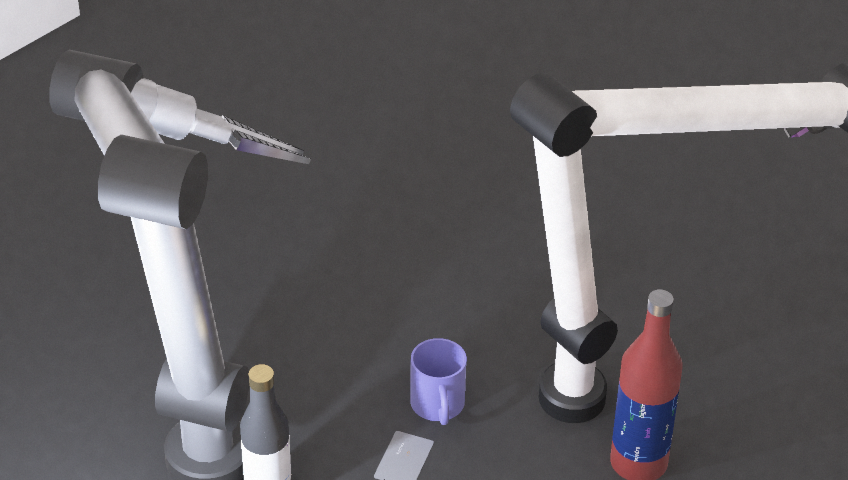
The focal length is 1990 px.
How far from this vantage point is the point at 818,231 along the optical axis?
293.4 centimetres

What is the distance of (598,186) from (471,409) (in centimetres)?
49.4

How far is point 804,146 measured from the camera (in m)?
3.07

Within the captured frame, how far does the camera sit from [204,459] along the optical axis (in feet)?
8.36

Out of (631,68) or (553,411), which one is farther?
(631,68)

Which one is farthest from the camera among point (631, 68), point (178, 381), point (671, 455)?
point (631, 68)

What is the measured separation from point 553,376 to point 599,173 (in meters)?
0.46

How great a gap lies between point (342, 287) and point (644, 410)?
0.55m

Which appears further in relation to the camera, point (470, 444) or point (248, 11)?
point (248, 11)

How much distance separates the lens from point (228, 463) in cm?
255.1

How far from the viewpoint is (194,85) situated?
124.49 inches

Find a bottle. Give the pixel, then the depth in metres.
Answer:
(647,396), 2.469 metres

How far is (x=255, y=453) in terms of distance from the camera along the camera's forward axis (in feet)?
8.06

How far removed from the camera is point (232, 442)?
256.9 centimetres

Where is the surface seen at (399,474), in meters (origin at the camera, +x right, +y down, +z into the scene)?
(-0.032, 0.305, 2.585)

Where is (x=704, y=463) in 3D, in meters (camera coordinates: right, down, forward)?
(0.368, 0.293, 2.607)

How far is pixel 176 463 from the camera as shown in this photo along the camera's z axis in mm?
2550

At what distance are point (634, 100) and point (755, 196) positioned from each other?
2.450 ft
